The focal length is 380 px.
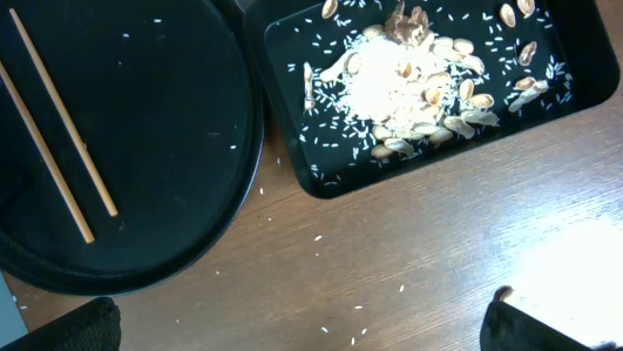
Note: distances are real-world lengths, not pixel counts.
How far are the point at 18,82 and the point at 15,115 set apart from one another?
3.5cm

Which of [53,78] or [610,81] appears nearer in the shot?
[610,81]

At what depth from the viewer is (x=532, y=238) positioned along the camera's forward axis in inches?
13.87

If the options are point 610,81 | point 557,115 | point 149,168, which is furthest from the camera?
point 149,168

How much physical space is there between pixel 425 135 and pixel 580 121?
0.450ft

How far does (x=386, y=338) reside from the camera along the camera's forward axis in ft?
1.195

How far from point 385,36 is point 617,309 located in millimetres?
323

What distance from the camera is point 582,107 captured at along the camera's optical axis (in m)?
0.336

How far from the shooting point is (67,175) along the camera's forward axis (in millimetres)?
388

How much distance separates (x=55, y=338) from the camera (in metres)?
0.070

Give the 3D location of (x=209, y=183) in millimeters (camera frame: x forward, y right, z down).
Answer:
(374, -101, 8)

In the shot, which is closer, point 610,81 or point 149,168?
point 610,81

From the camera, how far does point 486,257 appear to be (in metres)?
0.356

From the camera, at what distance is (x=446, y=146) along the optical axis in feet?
1.157

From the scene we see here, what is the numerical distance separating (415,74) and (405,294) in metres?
0.205

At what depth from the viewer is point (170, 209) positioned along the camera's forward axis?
378mm

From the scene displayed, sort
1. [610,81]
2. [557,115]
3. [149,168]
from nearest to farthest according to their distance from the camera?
[610,81]
[557,115]
[149,168]

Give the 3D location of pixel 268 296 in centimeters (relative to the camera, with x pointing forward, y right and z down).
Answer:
(37.4, -4.3, 12.0)

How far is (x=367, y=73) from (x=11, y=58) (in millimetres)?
374

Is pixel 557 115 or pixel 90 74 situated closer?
pixel 557 115

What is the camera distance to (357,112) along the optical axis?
36.0 centimetres

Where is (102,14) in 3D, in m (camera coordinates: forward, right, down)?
(0.382, -0.214, -0.165)

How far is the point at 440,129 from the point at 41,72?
0.407 metres
